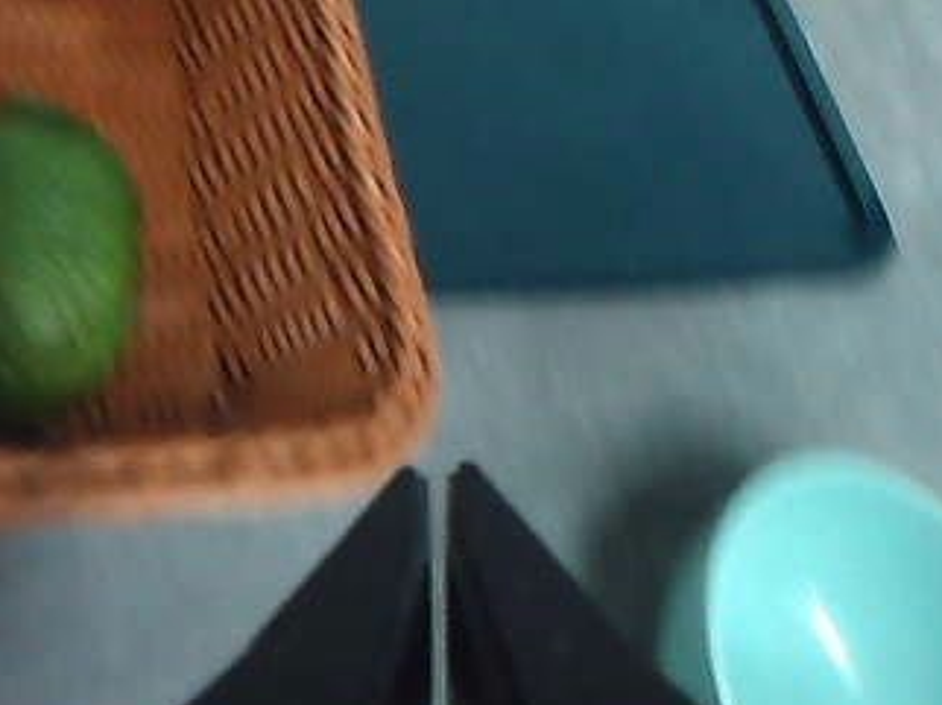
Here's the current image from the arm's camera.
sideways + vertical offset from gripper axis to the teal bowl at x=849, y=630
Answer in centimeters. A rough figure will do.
12 centimeters right, then 20 centimeters down
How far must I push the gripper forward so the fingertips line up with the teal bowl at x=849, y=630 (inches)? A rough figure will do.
~9 inches
